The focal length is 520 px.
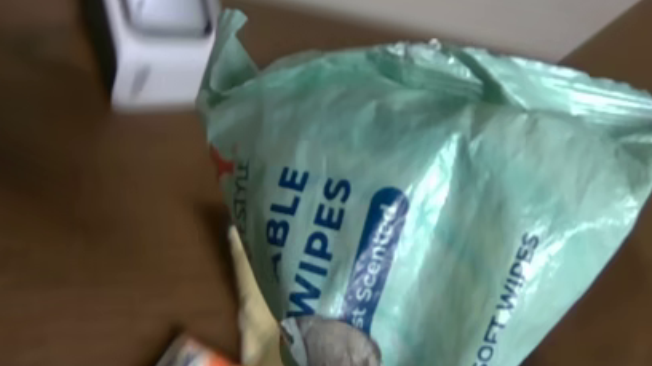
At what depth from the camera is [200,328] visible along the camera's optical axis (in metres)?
0.391

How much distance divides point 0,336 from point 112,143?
157 millimetres

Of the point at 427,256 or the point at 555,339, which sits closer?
the point at 427,256

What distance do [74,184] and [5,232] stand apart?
5.5cm

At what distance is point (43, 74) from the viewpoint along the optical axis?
0.412m

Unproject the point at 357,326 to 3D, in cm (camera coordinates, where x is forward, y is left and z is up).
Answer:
(8.0, -0.5, -2.3)

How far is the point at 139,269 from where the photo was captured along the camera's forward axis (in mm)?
387

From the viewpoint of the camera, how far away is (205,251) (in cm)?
42.0

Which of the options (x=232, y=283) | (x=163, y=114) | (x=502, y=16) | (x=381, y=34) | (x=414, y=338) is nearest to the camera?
(x=414, y=338)

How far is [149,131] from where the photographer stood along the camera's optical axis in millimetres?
438

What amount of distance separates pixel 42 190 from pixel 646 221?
0.857 meters

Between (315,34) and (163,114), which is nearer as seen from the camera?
(163,114)

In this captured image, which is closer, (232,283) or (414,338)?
(414,338)

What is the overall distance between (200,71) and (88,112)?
0.089 metres

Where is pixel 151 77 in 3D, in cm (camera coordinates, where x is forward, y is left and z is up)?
(41.4, 13.1, 7.9)

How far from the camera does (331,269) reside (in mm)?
82

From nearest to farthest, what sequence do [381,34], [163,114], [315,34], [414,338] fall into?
[414,338]
[163,114]
[315,34]
[381,34]

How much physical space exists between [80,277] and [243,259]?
0.120 meters

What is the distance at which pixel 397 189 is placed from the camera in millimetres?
81

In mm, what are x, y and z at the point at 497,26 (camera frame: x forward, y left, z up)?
(774, -258, 234)

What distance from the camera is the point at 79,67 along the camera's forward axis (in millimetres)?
430

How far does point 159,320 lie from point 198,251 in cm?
6.2

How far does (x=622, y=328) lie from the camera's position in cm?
72.0
